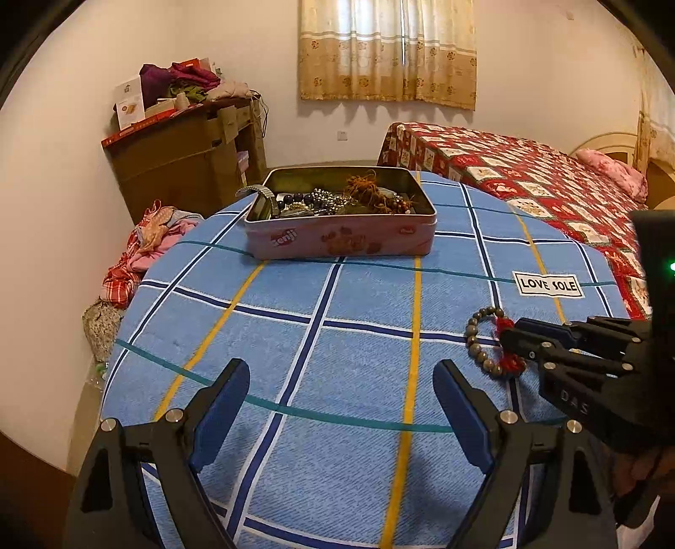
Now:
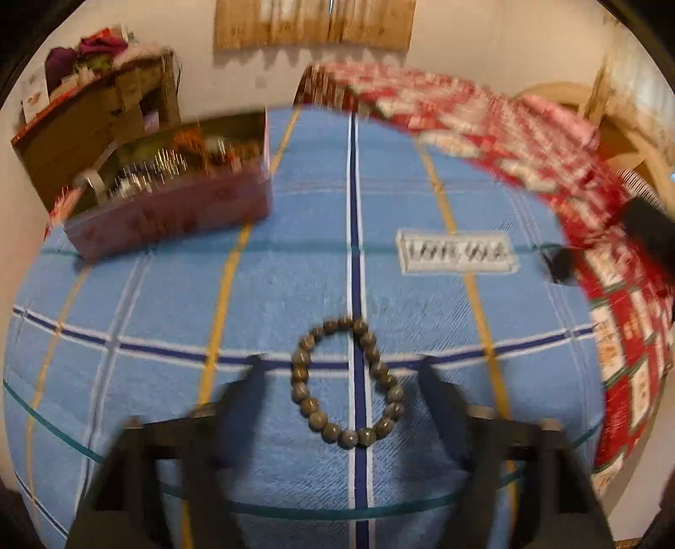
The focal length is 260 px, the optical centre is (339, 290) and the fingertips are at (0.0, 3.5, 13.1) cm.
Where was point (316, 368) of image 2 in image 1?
[482, 342]
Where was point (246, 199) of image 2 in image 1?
[420, 236]
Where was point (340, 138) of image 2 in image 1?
[458, 200]
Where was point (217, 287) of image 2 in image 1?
[410, 291]
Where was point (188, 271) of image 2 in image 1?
[379, 278]
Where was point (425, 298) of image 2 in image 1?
[534, 309]
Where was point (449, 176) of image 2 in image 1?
[536, 232]
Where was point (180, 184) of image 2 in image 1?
[373, 214]
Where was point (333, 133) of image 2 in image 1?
[451, 195]
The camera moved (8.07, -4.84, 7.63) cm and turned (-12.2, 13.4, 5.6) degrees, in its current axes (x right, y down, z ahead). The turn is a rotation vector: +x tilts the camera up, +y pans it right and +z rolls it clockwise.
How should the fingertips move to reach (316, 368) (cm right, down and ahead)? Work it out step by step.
Same point in image 1: (482, 342)
Lens distortion: too large to triangulate
Depth by eye ≈ 12.6 cm
Right of the camera = (x − centre x) × depth / focal length = (316 − 339) × 12.6 / 260 = -1.1 cm
Down from the camera = (y − centre y) × depth / focal length = (368 − 290) × 12.6 / 260 = 3.8 cm
From the fingertips = (right, down, depth) − fingertips = (-1.1, 3.8, 12.6) − (0.0, 3.5, 13.1) = (-1.1, 0.3, -0.5) cm
Between the fingers? yes
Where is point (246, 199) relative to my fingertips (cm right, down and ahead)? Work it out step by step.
Same point in image 1: (420, 236)
Lens distortion: too large to triangulate
Depth by eye ≈ 16.8 cm
Right of the camera ≈ -6.7 cm
Down from the camera ≈ -6.5 cm
From the fingertips = (right, down, depth) − fingertips = (-6.7, -6.5, 16.8) − (0.0, 3.5, 13.1) = (-6.7, -10.0, 3.7) cm
Between the fingers? no
